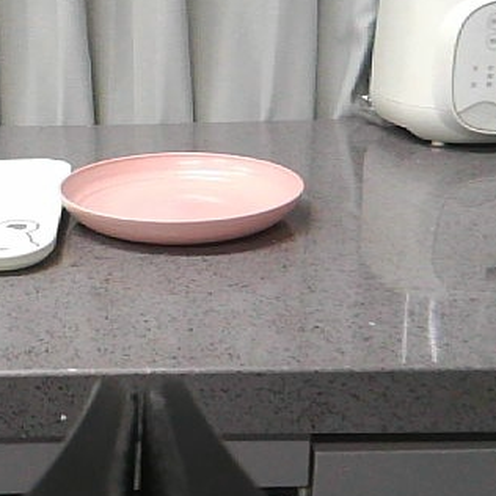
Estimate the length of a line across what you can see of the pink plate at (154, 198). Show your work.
Actual span ≈ 18.6 cm
Endpoints: (63, 198), (297, 198)
Apparent span = 297 - 63 = 234 px
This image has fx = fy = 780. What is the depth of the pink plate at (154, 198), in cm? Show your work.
Depth = focal length · actual span / apparent span = 780 · 18.6 / 234 = 62.0 cm
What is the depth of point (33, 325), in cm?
45.7
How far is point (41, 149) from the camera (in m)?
0.886
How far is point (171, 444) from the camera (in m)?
0.095
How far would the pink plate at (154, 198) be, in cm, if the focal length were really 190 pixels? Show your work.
Depth = focal length · actual span / apparent span = 190 · 18.6 / 234 = 15.1 cm
